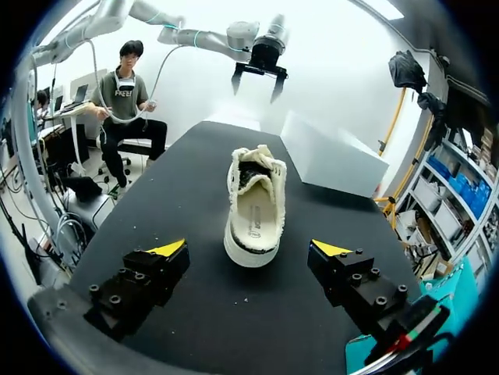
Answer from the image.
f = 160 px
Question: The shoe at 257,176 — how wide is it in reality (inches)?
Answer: Close to 2.9 inches.

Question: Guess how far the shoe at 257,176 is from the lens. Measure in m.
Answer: It's 0.240 meters away.

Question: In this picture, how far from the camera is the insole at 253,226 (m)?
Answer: Roughly 0.227 meters from the viewpoint.

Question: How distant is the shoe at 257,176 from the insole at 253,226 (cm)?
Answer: I'd say 7.2 centimeters.

